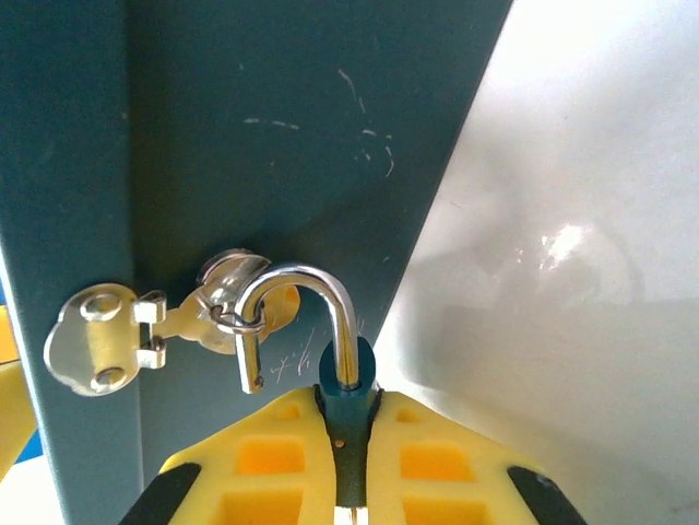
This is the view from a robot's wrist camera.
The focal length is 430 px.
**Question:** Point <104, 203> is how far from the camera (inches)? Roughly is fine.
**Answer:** Its depth is about 2 in.

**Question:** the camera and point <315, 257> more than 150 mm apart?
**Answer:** no

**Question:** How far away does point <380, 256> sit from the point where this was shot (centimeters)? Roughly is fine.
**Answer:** 10 cm or so.

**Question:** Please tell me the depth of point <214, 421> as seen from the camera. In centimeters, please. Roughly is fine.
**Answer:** Roughly 10 cm from the viewpoint.

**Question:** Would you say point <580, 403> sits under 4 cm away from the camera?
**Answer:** no

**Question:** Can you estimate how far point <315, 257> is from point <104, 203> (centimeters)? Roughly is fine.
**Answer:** 4 cm or so.

